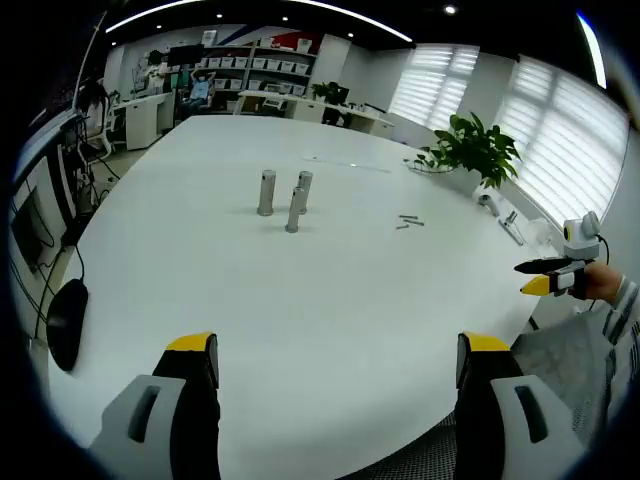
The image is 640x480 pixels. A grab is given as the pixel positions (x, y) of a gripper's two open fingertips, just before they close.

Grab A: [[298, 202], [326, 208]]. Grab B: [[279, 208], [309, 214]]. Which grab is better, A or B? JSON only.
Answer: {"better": "B", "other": "finger_hits_object"}

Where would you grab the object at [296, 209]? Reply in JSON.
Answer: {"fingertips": [[281, 207], [308, 213]]}

